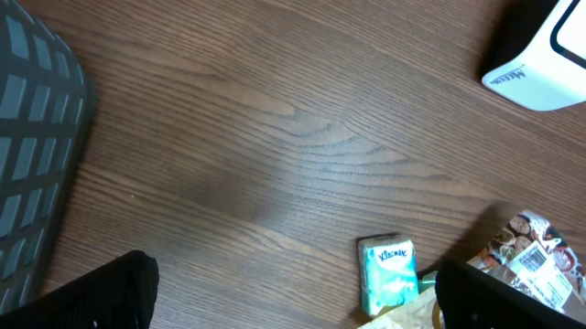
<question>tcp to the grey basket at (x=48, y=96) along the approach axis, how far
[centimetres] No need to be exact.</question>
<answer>approximately 11 cm</answer>
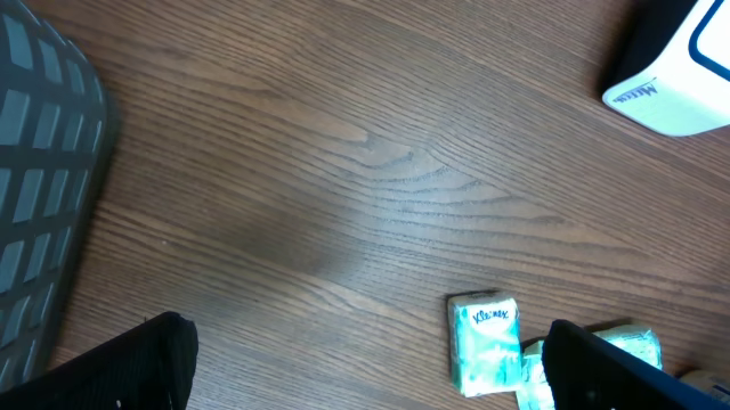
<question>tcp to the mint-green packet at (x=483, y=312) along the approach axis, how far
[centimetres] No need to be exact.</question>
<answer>approximately 15 cm</answer>
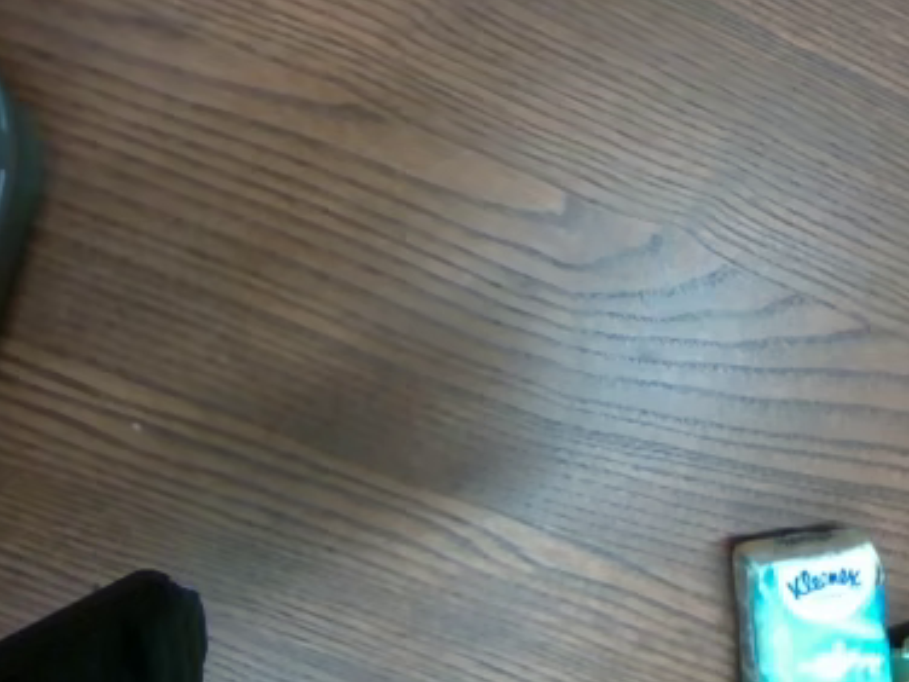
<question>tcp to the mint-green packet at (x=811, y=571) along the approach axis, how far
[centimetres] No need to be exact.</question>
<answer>approximately 15 cm</answer>
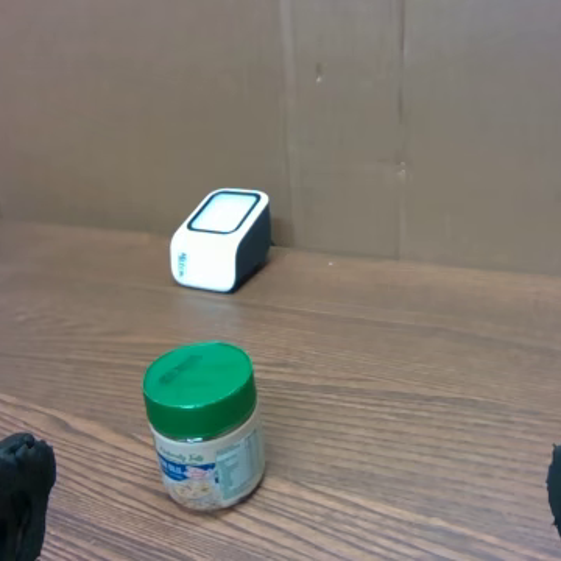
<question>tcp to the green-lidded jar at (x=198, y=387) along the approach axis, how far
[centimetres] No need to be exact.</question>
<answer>approximately 16 cm</answer>
